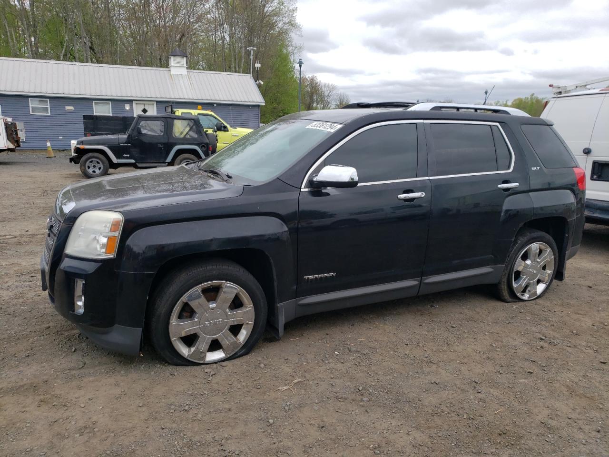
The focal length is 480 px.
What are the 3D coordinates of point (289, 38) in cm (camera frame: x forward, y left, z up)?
(4859, 151, 1916)

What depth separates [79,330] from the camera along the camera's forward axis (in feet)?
10.9

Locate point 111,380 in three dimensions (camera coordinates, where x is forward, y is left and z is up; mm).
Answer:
(3152, 1262, -994)

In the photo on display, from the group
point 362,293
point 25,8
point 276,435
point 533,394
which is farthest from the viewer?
point 25,8

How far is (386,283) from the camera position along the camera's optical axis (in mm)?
3959

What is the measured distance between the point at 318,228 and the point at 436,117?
155 centimetres

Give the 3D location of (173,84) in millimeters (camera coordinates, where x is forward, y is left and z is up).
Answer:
(27359, 7414, 8197)

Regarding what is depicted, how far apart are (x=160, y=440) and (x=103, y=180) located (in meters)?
2.24

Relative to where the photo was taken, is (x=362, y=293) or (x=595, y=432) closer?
(x=595, y=432)

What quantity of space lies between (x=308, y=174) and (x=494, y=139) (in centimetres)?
200

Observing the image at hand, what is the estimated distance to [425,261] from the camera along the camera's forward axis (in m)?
4.08

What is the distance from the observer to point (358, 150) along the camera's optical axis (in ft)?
12.4

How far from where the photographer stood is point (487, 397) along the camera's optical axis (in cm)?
313

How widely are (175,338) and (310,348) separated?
1047 mm

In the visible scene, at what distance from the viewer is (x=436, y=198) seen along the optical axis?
13.1 ft

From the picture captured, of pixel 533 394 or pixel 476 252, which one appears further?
pixel 476 252

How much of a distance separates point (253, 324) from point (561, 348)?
8.13ft

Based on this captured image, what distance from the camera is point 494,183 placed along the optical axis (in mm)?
4297

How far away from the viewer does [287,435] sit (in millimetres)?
2693

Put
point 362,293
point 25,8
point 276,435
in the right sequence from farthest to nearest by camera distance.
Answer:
point 25,8, point 362,293, point 276,435

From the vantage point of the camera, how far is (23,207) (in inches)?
367

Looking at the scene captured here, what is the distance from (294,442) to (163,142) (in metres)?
11.9

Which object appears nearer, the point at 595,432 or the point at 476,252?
the point at 595,432
